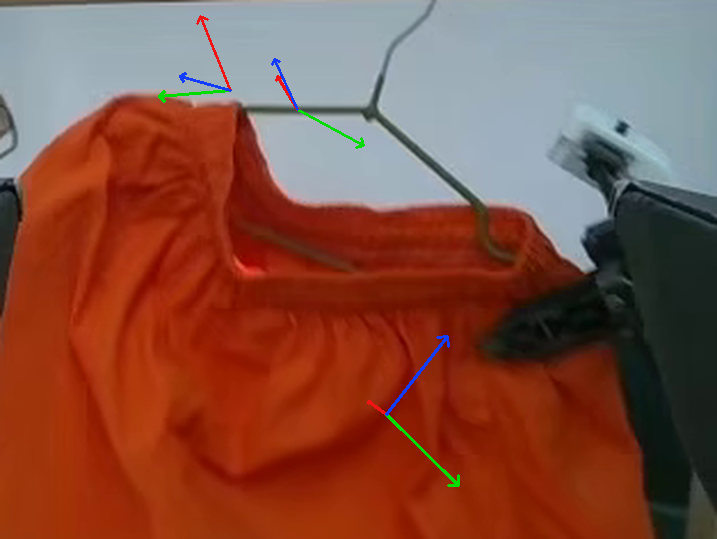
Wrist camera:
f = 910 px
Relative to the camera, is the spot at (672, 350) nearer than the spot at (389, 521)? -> yep
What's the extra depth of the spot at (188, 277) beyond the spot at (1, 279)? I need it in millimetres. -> Roughly 337 mm farther from the camera.
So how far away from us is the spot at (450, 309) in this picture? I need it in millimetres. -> Estimated at 479 mm.
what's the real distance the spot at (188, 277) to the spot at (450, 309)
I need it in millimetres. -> It comes to 137 mm.
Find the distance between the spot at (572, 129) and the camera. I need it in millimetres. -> It's 427 mm away.
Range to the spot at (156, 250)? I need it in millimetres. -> 424 mm.
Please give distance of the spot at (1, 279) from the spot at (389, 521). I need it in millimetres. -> About 375 mm.
